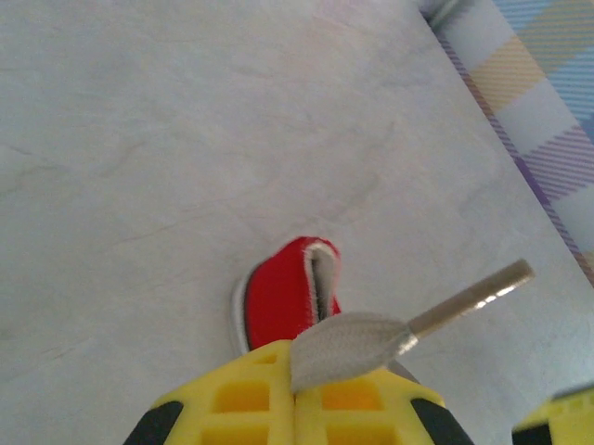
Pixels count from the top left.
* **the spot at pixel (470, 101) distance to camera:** 21.8 inches
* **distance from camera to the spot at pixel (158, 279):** 8.3 inches
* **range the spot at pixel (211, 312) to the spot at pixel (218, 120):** 5.9 inches
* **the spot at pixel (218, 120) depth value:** 11.2 inches
